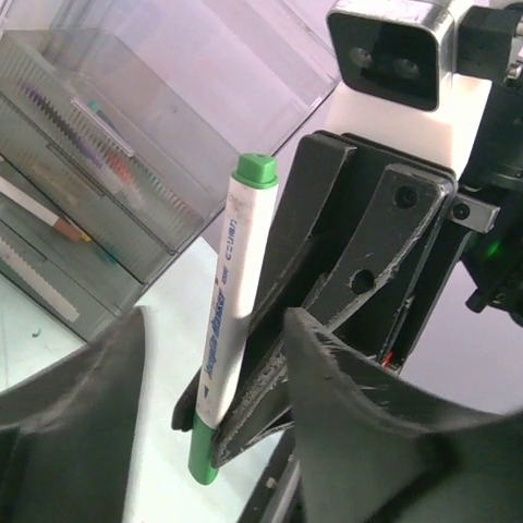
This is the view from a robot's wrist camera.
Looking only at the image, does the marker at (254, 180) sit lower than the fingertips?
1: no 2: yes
1
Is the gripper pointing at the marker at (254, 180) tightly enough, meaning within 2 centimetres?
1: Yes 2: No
2
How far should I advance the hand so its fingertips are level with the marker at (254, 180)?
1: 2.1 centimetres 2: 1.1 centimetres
2
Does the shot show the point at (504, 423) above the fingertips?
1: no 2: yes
1
